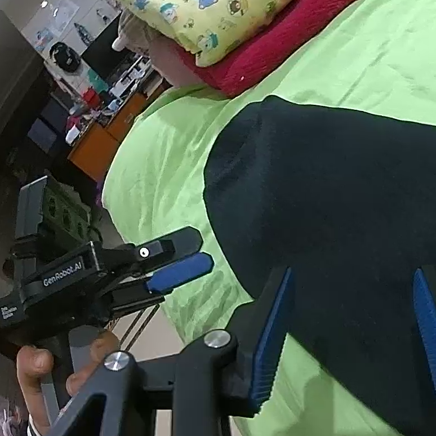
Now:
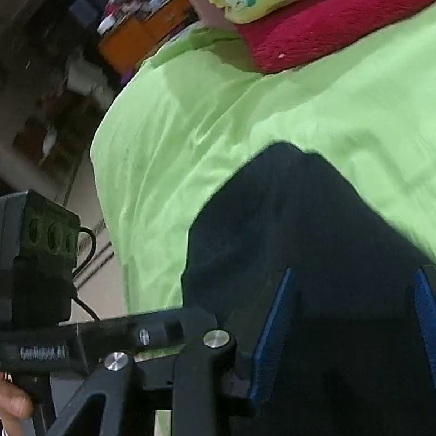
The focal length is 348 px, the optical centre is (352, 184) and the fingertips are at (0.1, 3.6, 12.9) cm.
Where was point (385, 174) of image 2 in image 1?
[323, 104]
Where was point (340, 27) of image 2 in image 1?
[277, 47]
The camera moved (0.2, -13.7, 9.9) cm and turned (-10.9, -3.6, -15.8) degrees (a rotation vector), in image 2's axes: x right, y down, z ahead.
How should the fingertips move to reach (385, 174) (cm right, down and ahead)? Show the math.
Same point in image 1: (323, 104)
Lens distortion: small
Corrected for the turn = (323, 104) rotated by (10.9, 3.6, 15.8) degrees = (377, 29)
Parallax in y = 29 - 174 = -145 px
Pixels from centre = 29 - 184 = -155 px
Depth = (focal length × move down - pixels from centre × move ahead) / parallax = (348 × (-13.7) - (-155) × 9.9) / (-145) = (-4767.6 - (-1534.5)) / (-145) = -3233.1 / (-145) = 22.3 cm
Right of the camera = (x - centre x) × depth / focal length = (385 - 352) × 22.3 / 348 = 2.1 cm
Down from the camera = (y - centre y) × depth / focal length = (174 - 184) × 22.3 / 348 = -0.6 cm
Offset = (right, down, depth) - fingertips = (2.1, -0.6, 22.3) - (0.1, 3.6, 12.9) = (2.0, -4.2, 9.4) cm
Between the fingers? no
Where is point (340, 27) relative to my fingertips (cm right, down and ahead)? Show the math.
Same point in image 1: (277, 47)
Lens distortion: significant, but it mostly cancels in the depth
Corrected for the turn = (277, 47) rotated by (10.9, 3.6, 15.8) degrees = (346, -49)
Parallax in y = -49 - 27 = -76 px
Pixels from centre = -49 - 184 = -233 px
Depth = (focal length × move down - pixels from centre × move ahead) / parallax = (348 × (-13.7) - (-233) × 9.9) / (-76) = (-4767.6 - (-2306.7)) / (-76) = -2460.9 / (-76) = 32.4 cm
Right of the camera ≈ -1.2 cm
Down from the camera ≈ -15.8 cm
Offset = (right, down, depth) - fingertips = (-1.2, -15.8, 32.4) - (0.1, 3.6, 12.9) = (-1.3, -19.4, 19.5) cm
Between the fingers? no
